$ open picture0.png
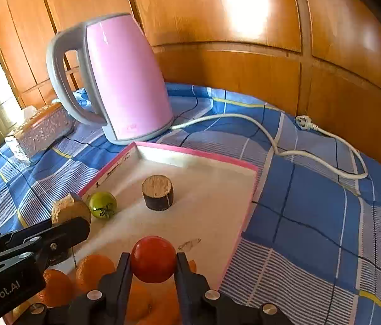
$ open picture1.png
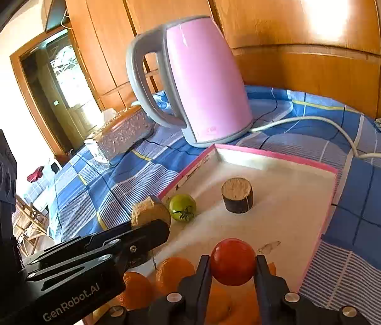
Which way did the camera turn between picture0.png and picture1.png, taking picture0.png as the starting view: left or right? left
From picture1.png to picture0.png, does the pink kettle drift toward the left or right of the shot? left
